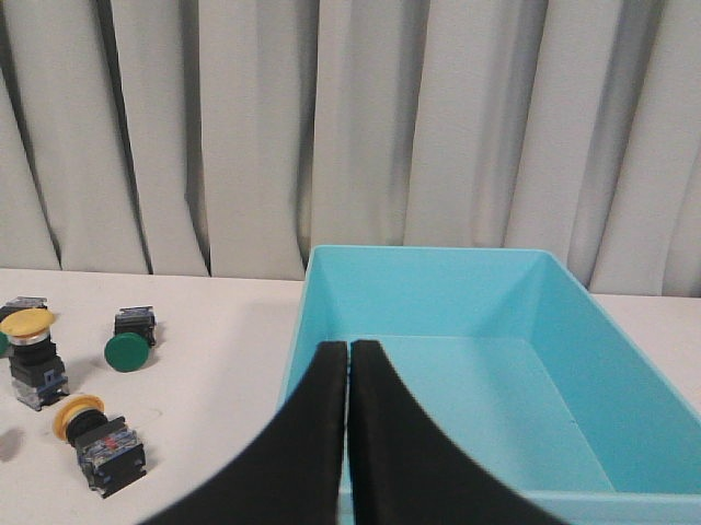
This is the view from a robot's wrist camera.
distance camera the point at (x=181, y=237)
Options: 360 millimeters | 679 millimeters
-> 679 millimeters
What is the depth value of the point at (x=309, y=380)?
Options: 134 millimeters | 93 millimeters
-> 93 millimeters
How far does the point at (x=664, y=363) lie from the point of view of this shot?
Options: 328 millimeters | 551 millimeters
-> 551 millimeters
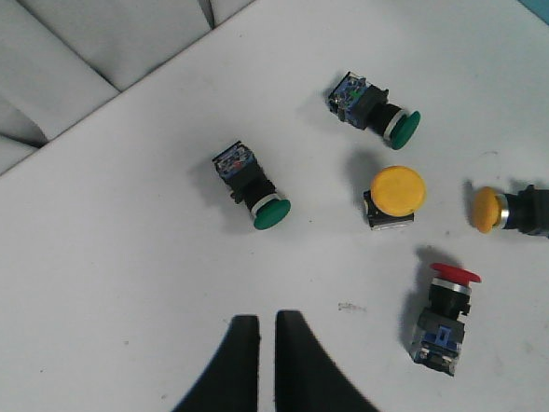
distance camera the point at (x=515, y=108)
Options: 412 millimeters | 1067 millimeters | 1717 millimeters | 663 millimeters
-> 412 millimeters
What is the depth value of the point at (x=518, y=184)?
Options: 648 millimeters | 398 millimeters | 245 millimeters
-> 398 millimeters
How far does the point at (x=363, y=35) lie from the point of view of this shot?
Options: 1735 millimeters | 877 millimeters | 444 millimeters | 224 millimeters
-> 444 millimeters
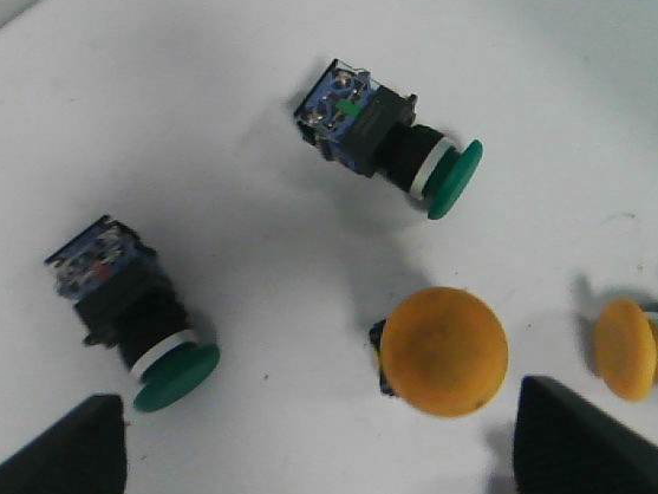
distance camera the point at (x=651, y=75)
Options: 267 millimeters | 537 millimeters
-> 267 millimeters
What is the depth value of the point at (x=209, y=472)?
Options: 419 millimeters | 248 millimeters
-> 248 millimeters
How far does the point at (x=515, y=317) lie from the point of view of this shot?
Options: 255 millimeters | 93 millimeters | 154 millimeters
-> 255 millimeters
